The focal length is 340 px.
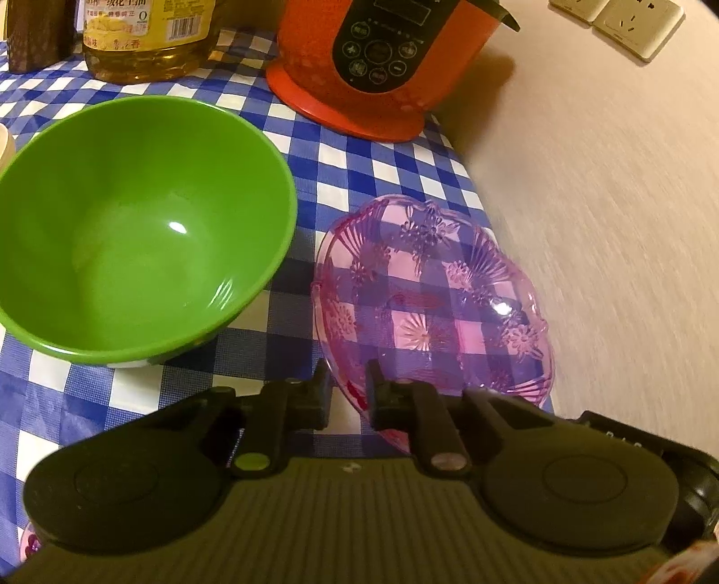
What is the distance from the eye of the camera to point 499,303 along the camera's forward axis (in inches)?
10.57

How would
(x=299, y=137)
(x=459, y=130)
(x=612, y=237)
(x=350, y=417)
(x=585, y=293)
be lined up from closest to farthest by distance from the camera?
(x=350, y=417)
(x=612, y=237)
(x=585, y=293)
(x=299, y=137)
(x=459, y=130)

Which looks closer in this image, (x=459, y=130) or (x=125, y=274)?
(x=125, y=274)

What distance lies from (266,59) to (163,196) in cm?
30.6

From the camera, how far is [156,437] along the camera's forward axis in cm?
6.1

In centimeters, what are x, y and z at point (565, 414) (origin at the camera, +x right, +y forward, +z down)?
(18.8, 23.2, 11.4)

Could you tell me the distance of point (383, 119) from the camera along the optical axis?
0.313 m

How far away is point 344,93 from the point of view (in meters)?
0.279

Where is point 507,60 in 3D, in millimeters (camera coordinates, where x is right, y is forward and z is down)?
(196, 317, -280)

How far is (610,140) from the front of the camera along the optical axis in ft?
0.676

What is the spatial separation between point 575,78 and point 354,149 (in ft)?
0.812

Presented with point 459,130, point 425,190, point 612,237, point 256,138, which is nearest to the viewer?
point 256,138

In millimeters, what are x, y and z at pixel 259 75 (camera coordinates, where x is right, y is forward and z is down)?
(-107, 328, -245)

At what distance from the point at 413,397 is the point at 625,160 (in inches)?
10.72

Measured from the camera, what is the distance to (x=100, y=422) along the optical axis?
4.77 inches

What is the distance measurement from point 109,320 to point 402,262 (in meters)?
0.202

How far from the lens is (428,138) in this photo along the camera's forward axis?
38.6 cm

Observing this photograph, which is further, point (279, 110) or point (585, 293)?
point (279, 110)

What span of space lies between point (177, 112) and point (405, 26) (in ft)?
0.622

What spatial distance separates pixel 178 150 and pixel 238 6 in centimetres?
36.2

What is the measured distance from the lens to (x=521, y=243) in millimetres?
306

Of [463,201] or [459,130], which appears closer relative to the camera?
[463,201]

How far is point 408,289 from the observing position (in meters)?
0.242
